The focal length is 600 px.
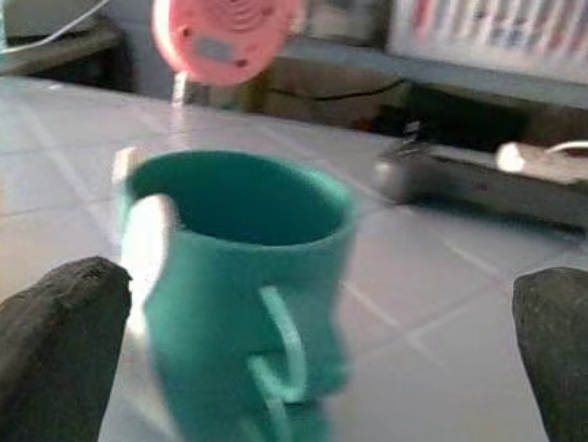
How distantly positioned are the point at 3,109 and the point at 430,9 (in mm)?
421

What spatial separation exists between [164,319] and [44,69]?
689 mm

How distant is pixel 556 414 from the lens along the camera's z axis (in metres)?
0.09

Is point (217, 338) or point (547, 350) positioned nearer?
point (547, 350)

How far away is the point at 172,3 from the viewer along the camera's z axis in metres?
0.55

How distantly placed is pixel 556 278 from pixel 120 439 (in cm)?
17.4

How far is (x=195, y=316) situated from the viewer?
6.95 inches

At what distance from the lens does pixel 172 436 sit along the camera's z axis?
0.22 m

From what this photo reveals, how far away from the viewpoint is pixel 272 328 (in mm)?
177

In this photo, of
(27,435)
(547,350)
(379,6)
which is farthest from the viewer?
(379,6)

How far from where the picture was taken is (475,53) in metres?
0.60

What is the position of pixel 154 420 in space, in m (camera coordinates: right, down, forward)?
(-0.051, 0.073, 0.210)

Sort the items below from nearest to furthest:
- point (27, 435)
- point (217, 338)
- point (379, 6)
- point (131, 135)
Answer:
point (27, 435) < point (217, 338) < point (131, 135) < point (379, 6)

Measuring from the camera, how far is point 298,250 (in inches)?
6.58

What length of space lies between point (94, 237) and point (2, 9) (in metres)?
0.51

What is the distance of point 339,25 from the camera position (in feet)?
2.09

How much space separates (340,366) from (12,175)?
0.34 metres

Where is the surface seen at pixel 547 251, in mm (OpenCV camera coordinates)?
(180, 22, 431)

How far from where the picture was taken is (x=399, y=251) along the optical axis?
1.301ft

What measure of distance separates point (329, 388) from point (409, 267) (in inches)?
9.08

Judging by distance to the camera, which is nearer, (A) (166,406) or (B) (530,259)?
(A) (166,406)

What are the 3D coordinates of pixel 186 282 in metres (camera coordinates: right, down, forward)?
(-0.032, 0.018, 0.172)

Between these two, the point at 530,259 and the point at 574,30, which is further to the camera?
the point at 574,30
